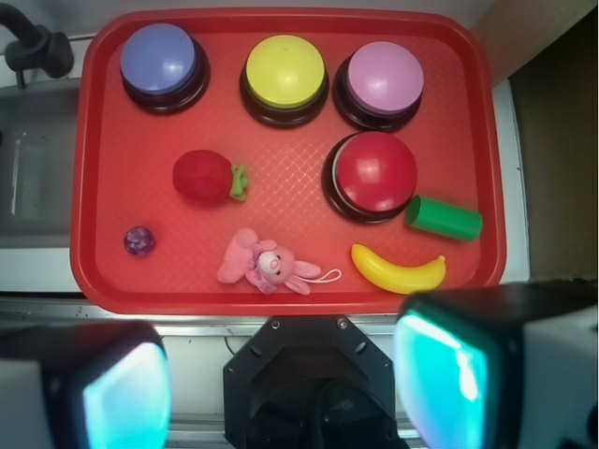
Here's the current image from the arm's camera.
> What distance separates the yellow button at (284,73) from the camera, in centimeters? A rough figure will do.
approx. 27 centimeters
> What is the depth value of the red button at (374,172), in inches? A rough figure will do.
approx. 10 inches
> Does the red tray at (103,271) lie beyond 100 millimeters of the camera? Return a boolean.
true
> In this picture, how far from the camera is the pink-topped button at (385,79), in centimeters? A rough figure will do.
approx. 27 centimeters
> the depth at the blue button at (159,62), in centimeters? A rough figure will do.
approx. 27 centimeters
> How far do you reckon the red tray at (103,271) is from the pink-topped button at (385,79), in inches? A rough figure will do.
approx. 12 inches
